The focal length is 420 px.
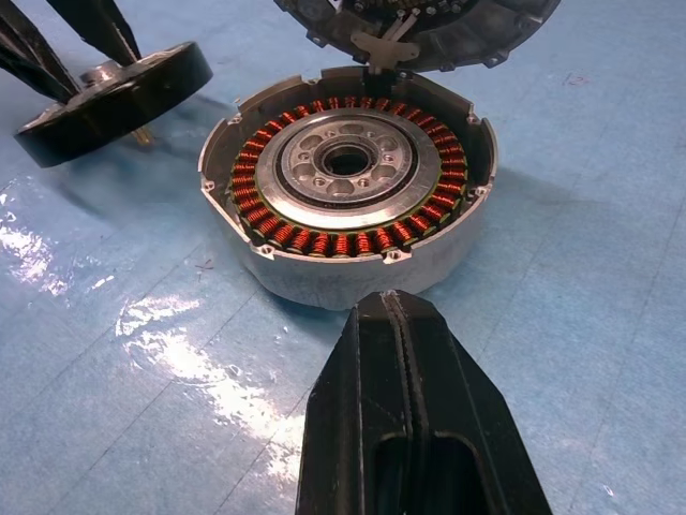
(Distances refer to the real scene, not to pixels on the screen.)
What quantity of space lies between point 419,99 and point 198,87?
91 mm

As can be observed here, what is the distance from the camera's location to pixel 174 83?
16.4 cm

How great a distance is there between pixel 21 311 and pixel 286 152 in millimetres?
114

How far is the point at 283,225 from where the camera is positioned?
0.442ft

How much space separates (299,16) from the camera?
0.495ft

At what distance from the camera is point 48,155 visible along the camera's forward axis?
16.1 cm

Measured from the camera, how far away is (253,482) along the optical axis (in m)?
0.116

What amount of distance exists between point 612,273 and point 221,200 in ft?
0.447

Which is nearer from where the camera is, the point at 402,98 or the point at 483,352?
the point at 483,352

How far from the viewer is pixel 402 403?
0.063 meters

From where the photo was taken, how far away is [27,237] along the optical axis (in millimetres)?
176

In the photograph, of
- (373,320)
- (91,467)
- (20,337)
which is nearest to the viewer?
(373,320)

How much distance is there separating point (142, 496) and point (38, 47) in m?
0.171

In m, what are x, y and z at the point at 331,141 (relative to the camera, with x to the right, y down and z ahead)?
(-0.002, -0.042, 0.151)

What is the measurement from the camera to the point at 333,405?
2.62 inches

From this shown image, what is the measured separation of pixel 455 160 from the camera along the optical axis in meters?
0.142

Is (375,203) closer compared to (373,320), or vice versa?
(373,320)

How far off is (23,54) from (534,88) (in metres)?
0.224

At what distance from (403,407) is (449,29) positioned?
0.411 ft

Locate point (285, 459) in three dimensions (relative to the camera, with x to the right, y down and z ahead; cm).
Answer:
(-1.5, 5.7, 11.9)

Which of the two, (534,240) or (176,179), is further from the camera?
(176,179)

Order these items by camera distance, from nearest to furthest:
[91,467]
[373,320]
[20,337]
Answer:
[373,320] < [91,467] < [20,337]

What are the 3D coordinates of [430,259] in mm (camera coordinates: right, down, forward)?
(26, 0, 120)
